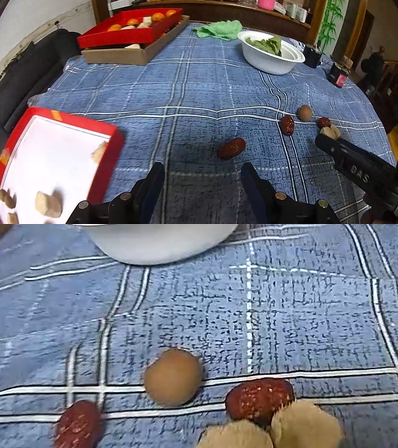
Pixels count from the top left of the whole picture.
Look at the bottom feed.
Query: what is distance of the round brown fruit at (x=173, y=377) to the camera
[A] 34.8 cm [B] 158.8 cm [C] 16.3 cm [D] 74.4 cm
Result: C
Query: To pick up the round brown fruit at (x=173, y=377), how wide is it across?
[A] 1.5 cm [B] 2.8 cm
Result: B
